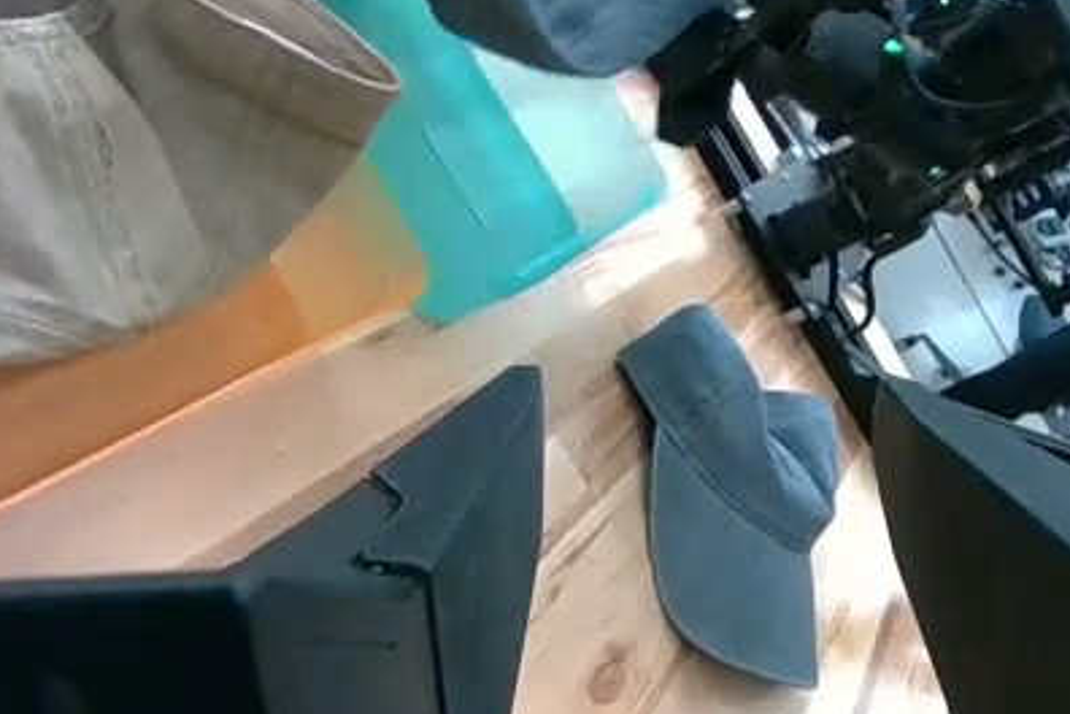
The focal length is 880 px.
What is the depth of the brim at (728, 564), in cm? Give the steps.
True span ≈ 7.4 cm
Edge pixels: (675, 625), (759, 530)
Apparent span = sqrt((759 - 675)^2 + (625 - 530)^2) = 127 px
Distance = focal length * true span / apparent span = 880 * 7.4 / 127 = 51.3 cm
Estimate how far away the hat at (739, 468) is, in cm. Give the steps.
True span ≈ 21.2 cm
Edge pixels: (714, 313), (774, 679)
Apparent span = sqrt((774 - 714)^2 + (679 - 313)^2) = 371 px
Distance = focal length * true span / apparent span = 880 * 21.2 / 371 = 50.3 cm
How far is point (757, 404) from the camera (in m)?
0.537
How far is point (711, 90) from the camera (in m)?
0.456
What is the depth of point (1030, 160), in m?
0.445
